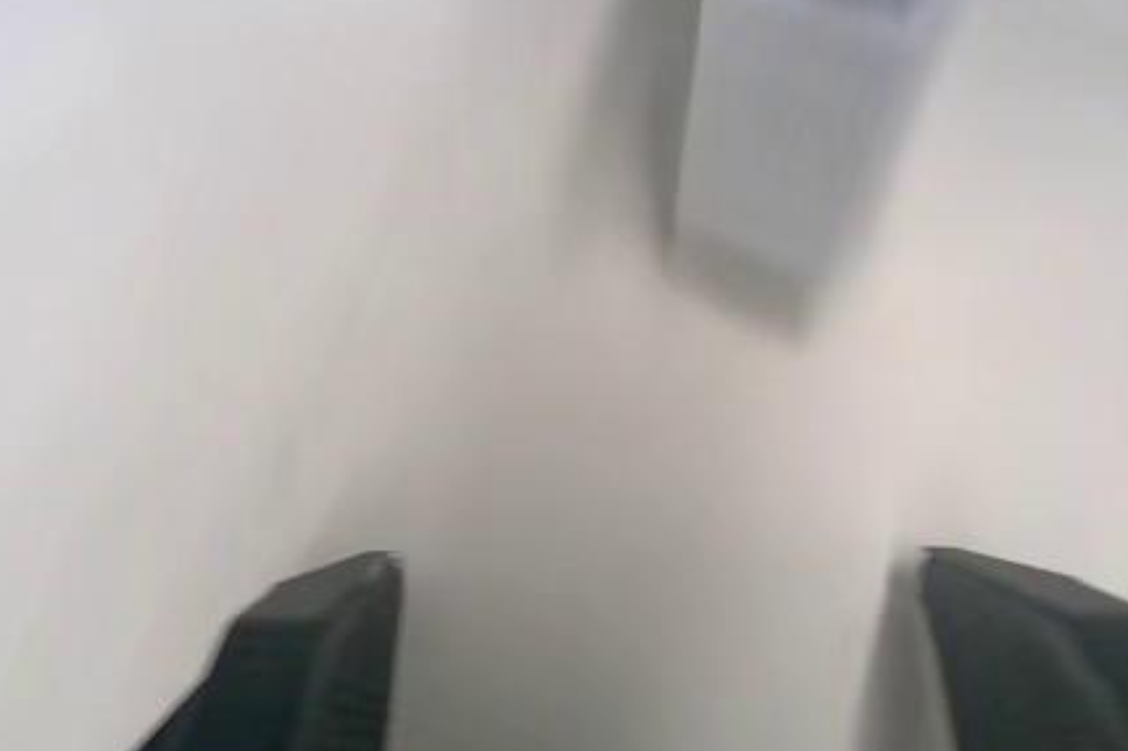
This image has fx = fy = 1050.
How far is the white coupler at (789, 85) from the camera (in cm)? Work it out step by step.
Physical size: about 1.9 cm
Endpoints: (698, 58), (905, 120)
Apparent size = sqrt((905 - 698)^2 + (120 - 58)^2) = 216 px
Distance from the camera = focal length * physical size / apparent size = 1050 * 1.9 / 216 = 9.2 cm
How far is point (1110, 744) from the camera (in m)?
0.07
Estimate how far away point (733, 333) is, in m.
0.12
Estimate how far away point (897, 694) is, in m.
0.10
